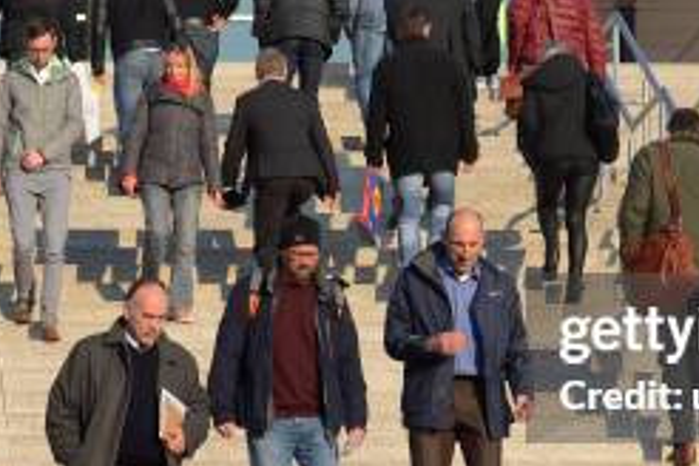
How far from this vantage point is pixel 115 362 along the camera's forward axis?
1554 centimetres

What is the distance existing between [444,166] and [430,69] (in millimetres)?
515

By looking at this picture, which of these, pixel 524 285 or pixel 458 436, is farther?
pixel 524 285

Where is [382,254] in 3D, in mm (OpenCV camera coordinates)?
(179, 117, 20786)

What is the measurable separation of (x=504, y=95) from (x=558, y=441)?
17.3ft

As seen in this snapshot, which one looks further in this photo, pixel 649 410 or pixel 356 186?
pixel 356 186

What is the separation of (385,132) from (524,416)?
3991mm

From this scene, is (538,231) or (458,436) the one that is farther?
(538,231)

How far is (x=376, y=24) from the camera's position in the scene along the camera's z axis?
900 inches

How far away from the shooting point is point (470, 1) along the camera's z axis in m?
22.1

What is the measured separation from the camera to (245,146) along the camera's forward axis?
19.5 meters

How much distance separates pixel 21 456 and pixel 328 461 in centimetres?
230

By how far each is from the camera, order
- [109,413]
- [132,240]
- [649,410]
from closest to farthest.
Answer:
1. [109,413]
2. [649,410]
3. [132,240]

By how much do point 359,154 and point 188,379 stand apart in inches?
323

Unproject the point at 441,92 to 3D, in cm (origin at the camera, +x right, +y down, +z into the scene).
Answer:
(48, -73, 1978)

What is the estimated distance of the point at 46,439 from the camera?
16729 mm

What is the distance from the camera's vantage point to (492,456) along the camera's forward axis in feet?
52.9

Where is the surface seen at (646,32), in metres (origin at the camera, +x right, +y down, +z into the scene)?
(3.30, -2.22, 42.11)

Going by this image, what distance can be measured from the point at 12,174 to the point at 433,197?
86.5 inches

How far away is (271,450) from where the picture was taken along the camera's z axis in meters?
15.9

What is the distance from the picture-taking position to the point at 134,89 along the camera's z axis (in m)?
22.6

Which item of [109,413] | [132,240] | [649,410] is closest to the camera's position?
[109,413]

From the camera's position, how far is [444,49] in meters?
21.0
